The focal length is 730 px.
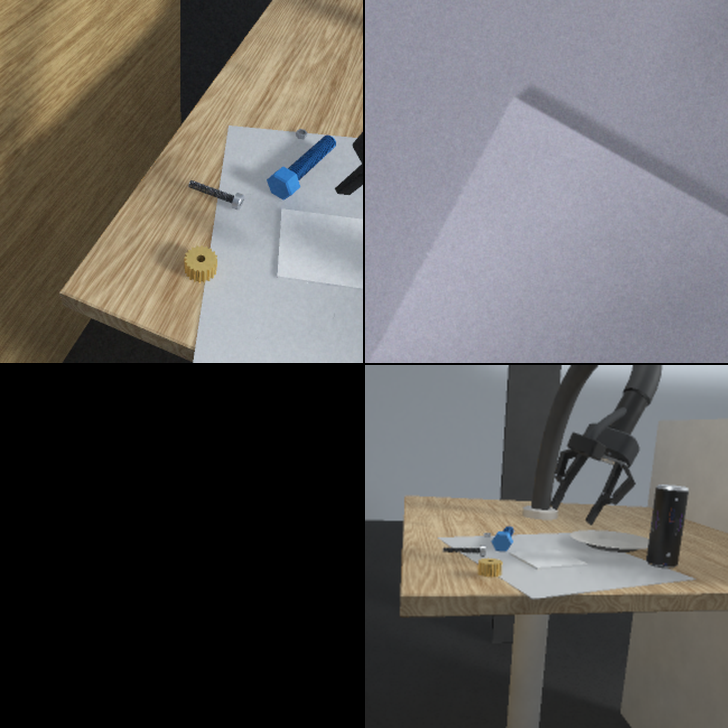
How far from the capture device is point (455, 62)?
179mm

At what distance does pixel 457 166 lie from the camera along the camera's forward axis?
175mm

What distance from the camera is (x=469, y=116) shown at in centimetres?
17.7

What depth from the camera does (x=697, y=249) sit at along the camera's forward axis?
181mm

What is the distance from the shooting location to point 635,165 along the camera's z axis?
18.1 centimetres

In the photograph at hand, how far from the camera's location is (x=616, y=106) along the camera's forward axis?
0.612ft

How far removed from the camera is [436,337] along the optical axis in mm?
164

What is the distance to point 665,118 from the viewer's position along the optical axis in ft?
0.621
